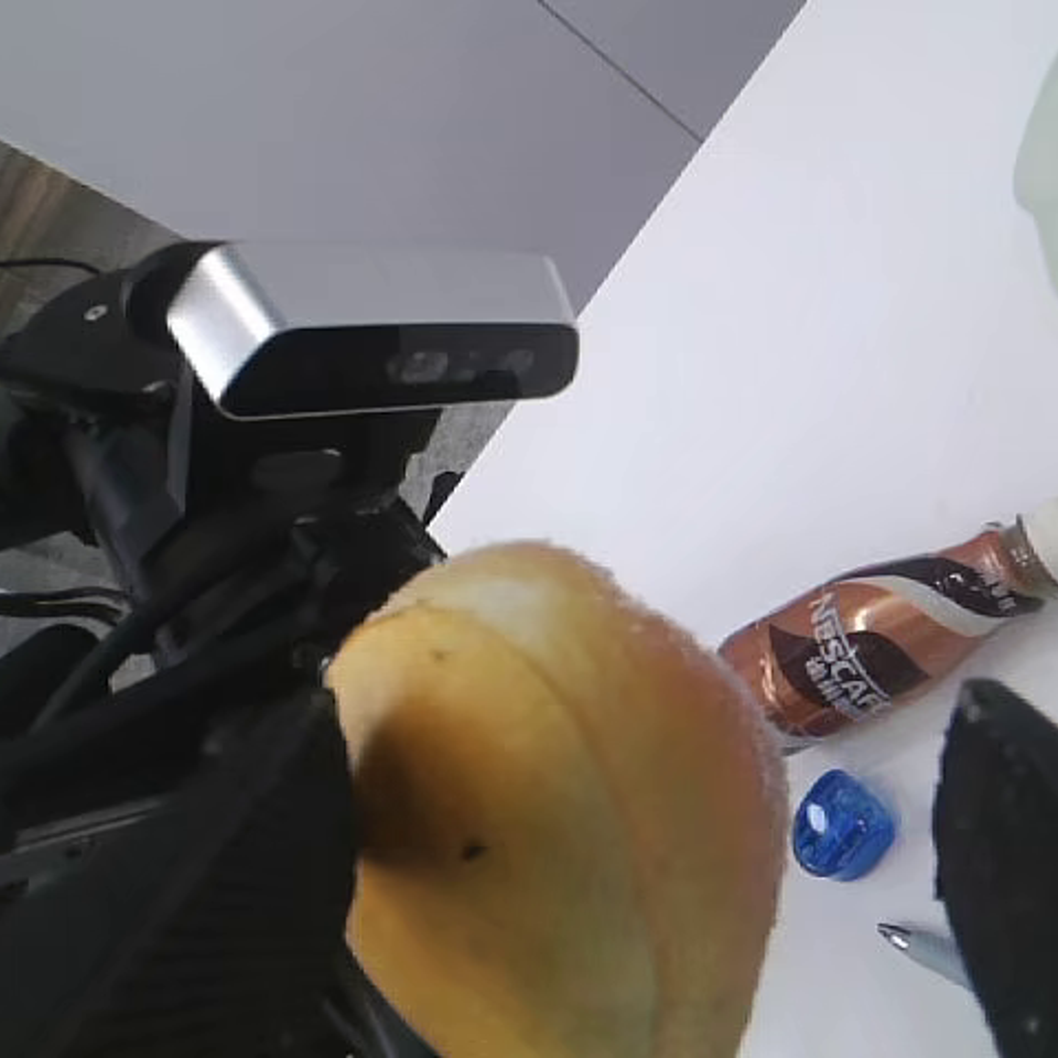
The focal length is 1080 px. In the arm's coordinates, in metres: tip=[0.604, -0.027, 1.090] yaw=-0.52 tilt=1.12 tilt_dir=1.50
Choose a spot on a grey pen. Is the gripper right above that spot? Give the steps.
Grey pen: pixel (926, 948)
Spot straight below the gripper: (639, 713)
Offset right in the picture ≈ -0.134 m, ignoring height (the point only appears right of the landing spot because of the viewpoint)
Offset up in the picture ≈ 0.012 m, ignoring height (the point only appears below the landing spot because of the viewpoint)
Picture right, in the arm's axes = (cos(yaw), sin(yaw)) = (cos(-0.52), sin(-0.52)) = (0.868, -0.497)
Picture up, in the arm's axes = (-sin(yaw), cos(yaw)) = (0.497, 0.868)
Move = offset right × picture right + offset up × picture up = -0.134 × (0.868, -0.497) + 0.012 × (0.497, 0.868) = (-0.110, 0.077) m
Target = tip + move = (0.604, -0.027) + (-0.110, 0.077) = (0.494, 0.050) m
Length of the move = √((-0.110)² + 0.077²) = 0.134 m
Lined up (within 0.02 m)? 0.134 ≥ 0.02, so no
